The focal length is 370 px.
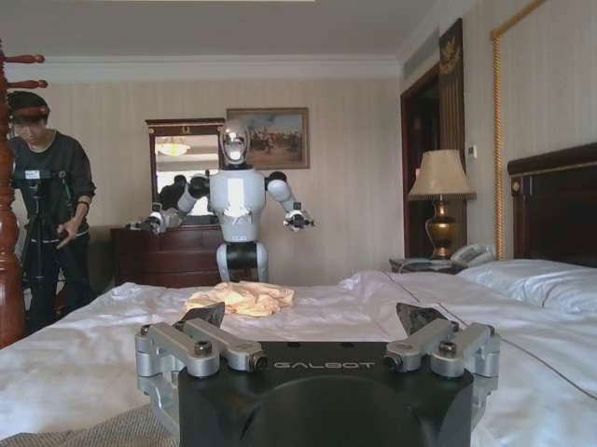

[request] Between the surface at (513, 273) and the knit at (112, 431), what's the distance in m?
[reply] It comes to 1.6 m.
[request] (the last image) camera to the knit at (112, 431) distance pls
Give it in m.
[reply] I'd say 0.5 m.
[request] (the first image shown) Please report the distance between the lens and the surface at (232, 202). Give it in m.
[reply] Around 1.8 m.
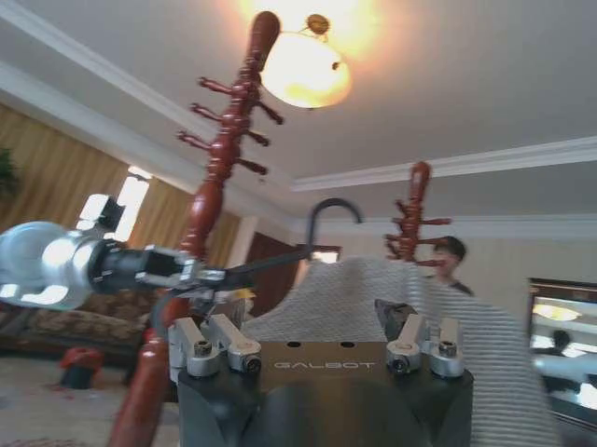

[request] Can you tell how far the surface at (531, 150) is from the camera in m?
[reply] Maybe 2.6 m.
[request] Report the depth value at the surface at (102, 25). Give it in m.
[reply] Looks like 2.7 m.
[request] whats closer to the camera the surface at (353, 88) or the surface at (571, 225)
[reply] It looks like the surface at (353, 88) is nearer.
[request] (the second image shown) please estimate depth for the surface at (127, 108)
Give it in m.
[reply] Around 3.7 m.
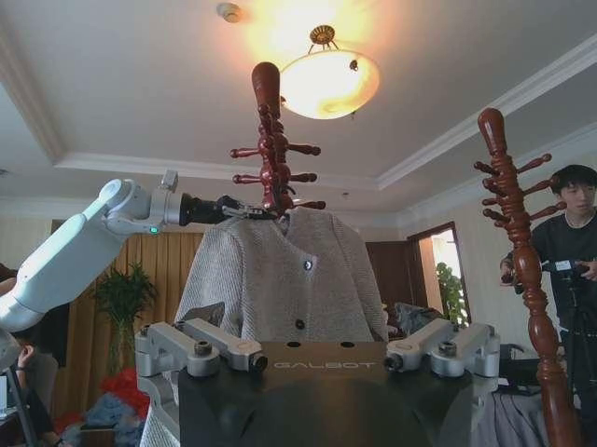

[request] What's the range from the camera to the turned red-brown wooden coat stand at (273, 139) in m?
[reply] The turned red-brown wooden coat stand at (273, 139) sits about 1.0 m away.
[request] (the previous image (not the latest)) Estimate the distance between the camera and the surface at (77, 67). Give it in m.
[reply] 3.2 m, roughly.
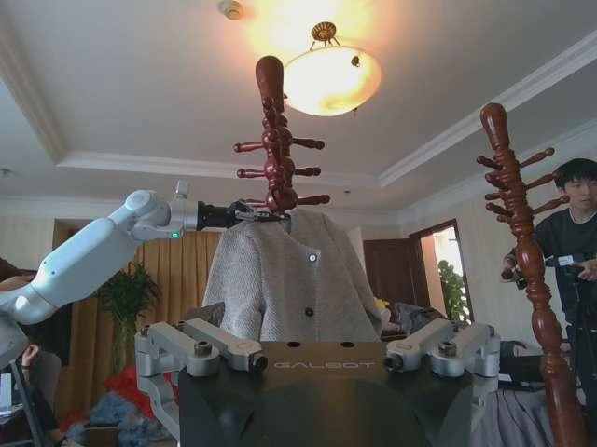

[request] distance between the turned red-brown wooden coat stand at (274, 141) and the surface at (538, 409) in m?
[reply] Around 2.6 m.
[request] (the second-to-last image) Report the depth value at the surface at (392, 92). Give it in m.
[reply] The depth is 2.7 m.
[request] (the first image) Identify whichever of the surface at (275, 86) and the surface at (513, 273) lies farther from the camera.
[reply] The surface at (275, 86).
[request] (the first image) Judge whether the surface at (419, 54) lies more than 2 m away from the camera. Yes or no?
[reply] Yes
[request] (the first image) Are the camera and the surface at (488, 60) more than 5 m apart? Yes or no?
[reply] No
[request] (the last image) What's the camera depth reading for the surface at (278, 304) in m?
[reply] The surface at (278, 304) sits about 0.7 m away.
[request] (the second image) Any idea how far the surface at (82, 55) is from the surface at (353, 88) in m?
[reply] My estimate is 2.3 m.
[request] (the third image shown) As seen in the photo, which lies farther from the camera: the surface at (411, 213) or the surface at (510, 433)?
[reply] That's the surface at (411, 213).
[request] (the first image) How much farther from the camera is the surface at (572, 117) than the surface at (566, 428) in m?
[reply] Roughly 1.2 m.
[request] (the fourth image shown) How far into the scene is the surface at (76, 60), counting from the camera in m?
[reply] Around 2.2 m.
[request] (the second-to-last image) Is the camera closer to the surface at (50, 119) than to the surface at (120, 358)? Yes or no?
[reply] Yes
